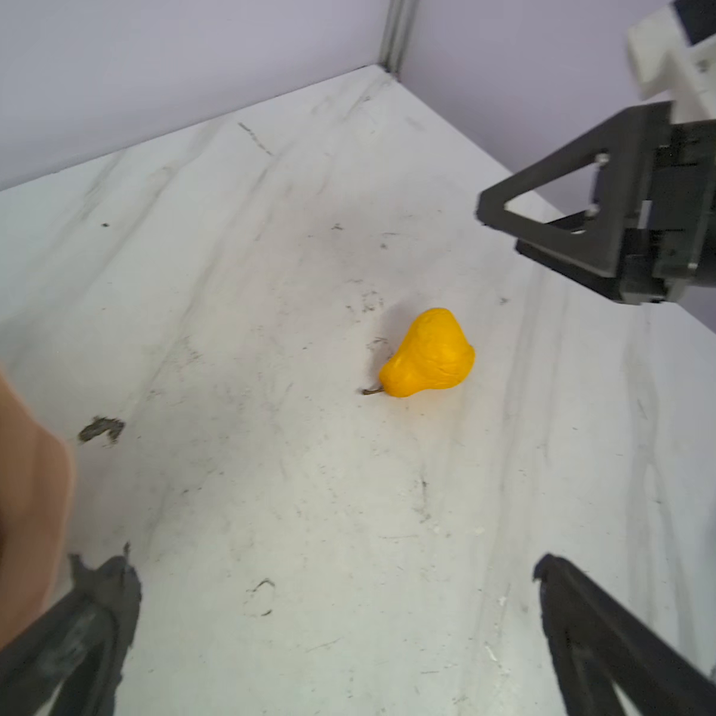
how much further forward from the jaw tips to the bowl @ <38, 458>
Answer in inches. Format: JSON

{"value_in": 5.5}

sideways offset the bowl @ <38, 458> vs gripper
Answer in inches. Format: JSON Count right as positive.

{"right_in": -7.8}

